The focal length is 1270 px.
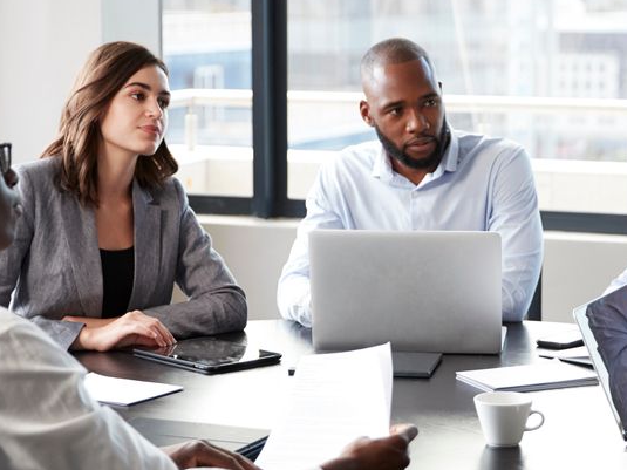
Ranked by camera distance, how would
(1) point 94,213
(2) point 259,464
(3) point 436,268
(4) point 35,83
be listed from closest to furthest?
(2) point 259,464
(3) point 436,268
(1) point 94,213
(4) point 35,83

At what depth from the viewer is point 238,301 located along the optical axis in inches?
112

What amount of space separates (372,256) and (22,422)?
1158mm

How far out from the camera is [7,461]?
52.9 inches

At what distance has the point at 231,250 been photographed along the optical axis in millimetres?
4770

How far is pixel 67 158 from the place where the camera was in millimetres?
2967

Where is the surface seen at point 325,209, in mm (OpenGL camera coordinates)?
(31, 68, -3340)

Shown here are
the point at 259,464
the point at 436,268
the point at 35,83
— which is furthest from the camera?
the point at 35,83

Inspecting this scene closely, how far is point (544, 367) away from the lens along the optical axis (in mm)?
2346

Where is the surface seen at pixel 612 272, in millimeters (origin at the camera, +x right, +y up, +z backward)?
(1012, -127, -4232)

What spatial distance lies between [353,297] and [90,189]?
799 millimetres

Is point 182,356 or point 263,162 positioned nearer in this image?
point 182,356

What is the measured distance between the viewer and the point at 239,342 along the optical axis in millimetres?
2657

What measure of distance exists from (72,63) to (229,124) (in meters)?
0.68

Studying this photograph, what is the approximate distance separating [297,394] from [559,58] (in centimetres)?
284

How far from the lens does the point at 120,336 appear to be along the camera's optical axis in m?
2.58

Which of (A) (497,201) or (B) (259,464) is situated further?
(A) (497,201)

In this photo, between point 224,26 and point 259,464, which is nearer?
point 259,464

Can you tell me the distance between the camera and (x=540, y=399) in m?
2.13

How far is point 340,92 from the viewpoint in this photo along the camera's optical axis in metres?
4.90

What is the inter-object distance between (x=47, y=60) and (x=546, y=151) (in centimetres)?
185

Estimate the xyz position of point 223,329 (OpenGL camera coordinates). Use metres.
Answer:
(-0.20, -0.21, -2.79)

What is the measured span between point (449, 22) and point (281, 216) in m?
0.97
